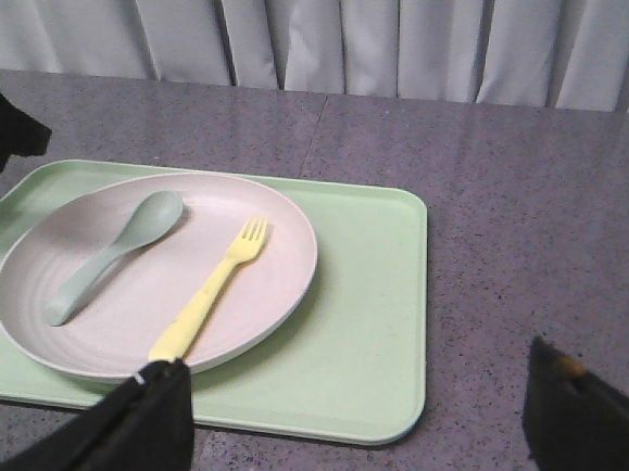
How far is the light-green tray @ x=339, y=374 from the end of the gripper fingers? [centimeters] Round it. ~24cm
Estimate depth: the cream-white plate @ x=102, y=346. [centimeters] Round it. ~37cm
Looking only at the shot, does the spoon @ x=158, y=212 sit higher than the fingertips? yes
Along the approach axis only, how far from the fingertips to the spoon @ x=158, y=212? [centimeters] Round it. ~34cm
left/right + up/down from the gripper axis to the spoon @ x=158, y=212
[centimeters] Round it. left: 16cm, down: 6cm
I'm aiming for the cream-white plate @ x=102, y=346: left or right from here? left
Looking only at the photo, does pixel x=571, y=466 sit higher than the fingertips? no
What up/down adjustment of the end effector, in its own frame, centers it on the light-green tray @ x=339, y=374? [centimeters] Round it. down: 13cm
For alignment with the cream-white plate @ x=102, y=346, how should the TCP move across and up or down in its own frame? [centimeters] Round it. left: 17cm, down: 12cm
